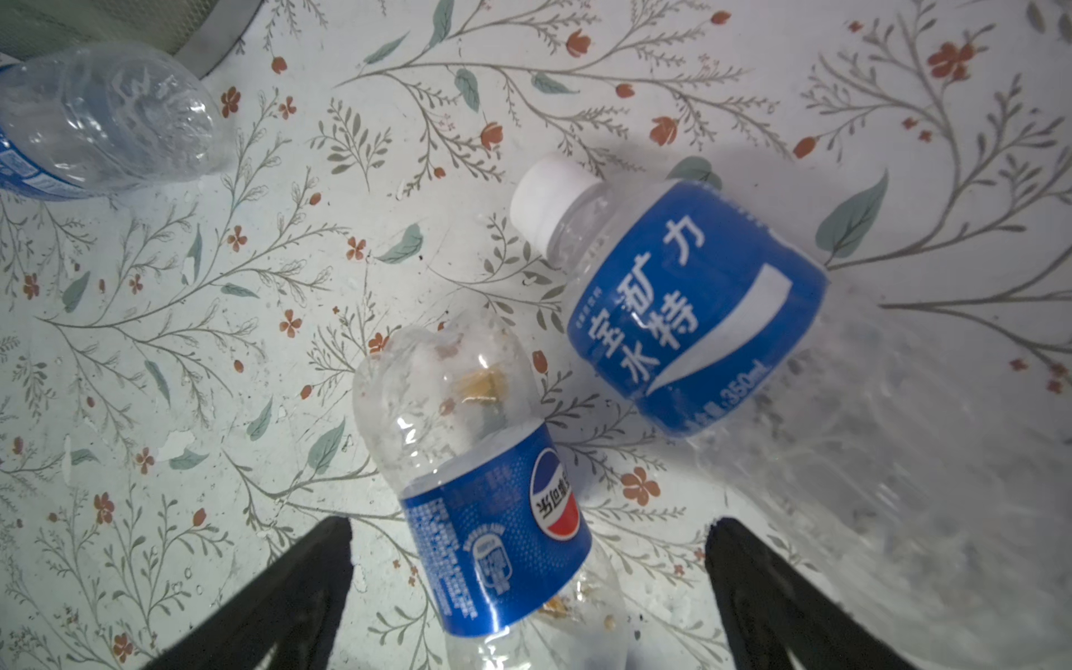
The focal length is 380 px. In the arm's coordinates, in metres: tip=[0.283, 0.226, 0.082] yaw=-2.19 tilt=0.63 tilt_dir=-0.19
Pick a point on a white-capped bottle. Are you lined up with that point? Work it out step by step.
White-capped bottle: pixel (685, 302)
Spot straight below the gripper: (557, 506)
Offset right in the picture ≈ 0.037 m
Offset up in the picture ≈ 0.056 m
Picture right, in the arm's axes = (cos(yaw), sin(yaw)) = (cos(-2.19), sin(-2.19)) = (-0.580, -0.814)
Picture up, in the arm's axes = (-sin(yaw), cos(yaw)) = (0.814, -0.580)
Move = offset right * picture right + offset up * picture up = 0.037 * (-0.580, -0.814) + 0.056 * (0.814, -0.580) = (0.024, -0.063) m
Goal = tip + move = (0.283, 0.226) + (0.024, -0.063) = (0.307, 0.163) m
Length of the move = sqrt(0.024^2 + (-0.063)^2) = 0.067 m
Lined up (within 0.02 m)? 0.067 >= 0.02, so no
